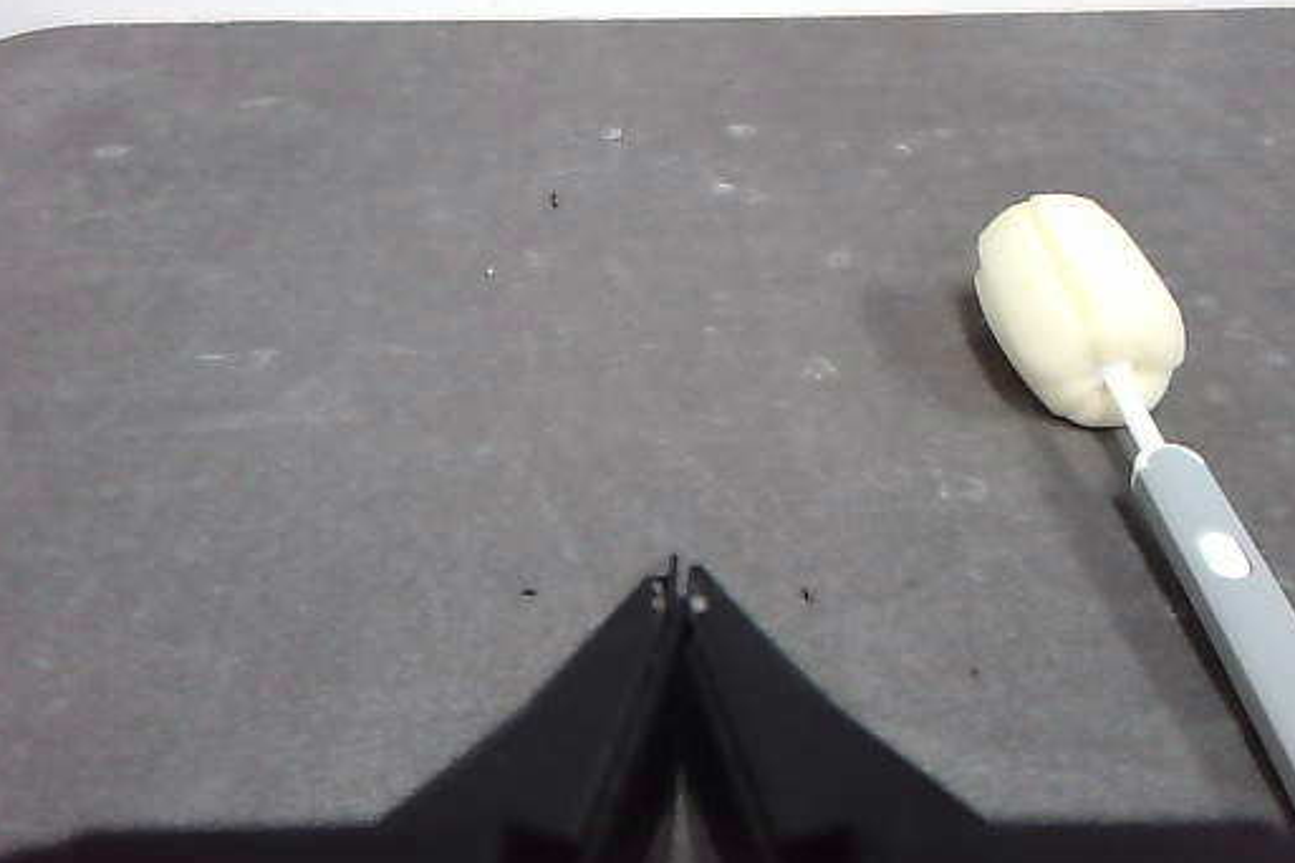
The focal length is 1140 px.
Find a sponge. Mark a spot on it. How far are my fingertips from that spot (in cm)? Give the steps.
Where the fingertips would meet: pixel (677, 604), depth: about 13.3 cm
Sponge: pixel (1076, 301), depth: about 34.9 cm
Ahead = object depth - fingertip depth = 34.9 - 13.3 = 21.6 cm
Right of the fingertips: about 12.1 cm
Down from the fingertips: about -4.9 cm
Straight-line distance = sqrt(ahead^2 + right^2 + down^2) = sqrt(21.6^2 + 12.1^2 + (-4.9)^2) = 25.2 cm
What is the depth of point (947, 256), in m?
0.462
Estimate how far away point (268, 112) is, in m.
0.590
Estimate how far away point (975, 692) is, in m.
0.273
